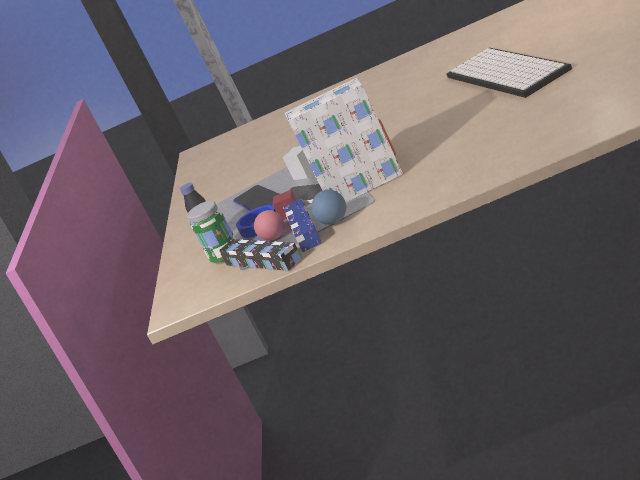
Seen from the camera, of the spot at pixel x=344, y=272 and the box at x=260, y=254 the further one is the spot at pixel x=344, y=272.
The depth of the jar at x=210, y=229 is 2.84 m.
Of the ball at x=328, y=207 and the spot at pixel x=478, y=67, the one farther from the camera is the spot at pixel x=478, y=67.
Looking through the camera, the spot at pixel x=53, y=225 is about 2.98 m away.
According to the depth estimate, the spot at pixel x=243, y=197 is 3.14 m from the camera.
